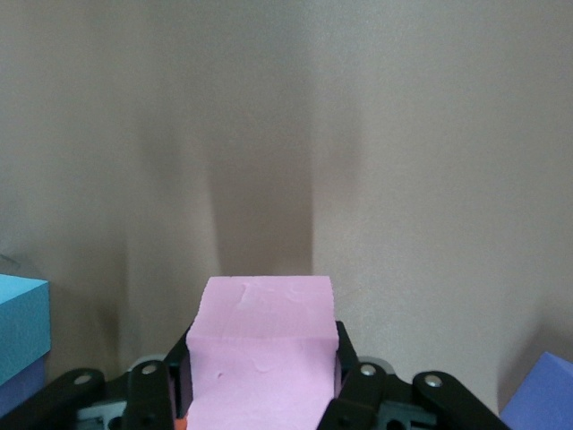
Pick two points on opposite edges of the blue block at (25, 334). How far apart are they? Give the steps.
Actual size ≈ 6.5 cm
Edges: (25, 279), (25, 367)
Apparent size = 367 − 279 = 88 px
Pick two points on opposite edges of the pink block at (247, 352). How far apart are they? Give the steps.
Actual size ≈ 5.6 cm
Edges: (190, 352), (335, 352)
Apparent size = 335 − 190 = 145 px
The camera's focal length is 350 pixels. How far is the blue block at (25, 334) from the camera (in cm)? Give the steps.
Depth = focal length × actual size / apparent size = 350 × 6.5 / 88 = 25.9 cm
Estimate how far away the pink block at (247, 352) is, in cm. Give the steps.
Depth = focal length × actual size / apparent size = 350 × 5.6 / 145 = 13.5 cm
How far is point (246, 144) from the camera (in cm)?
23.4
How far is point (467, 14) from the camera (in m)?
0.21
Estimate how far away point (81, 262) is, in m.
0.26
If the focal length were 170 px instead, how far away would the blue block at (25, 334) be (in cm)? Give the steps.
Depth = focal length × actual size / apparent size = 170 × 6.5 / 88 = 12.6 cm
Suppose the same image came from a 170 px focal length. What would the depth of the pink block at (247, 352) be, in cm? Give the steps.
Depth = focal length × actual size / apparent size = 170 × 5.6 / 145 = 6.6 cm
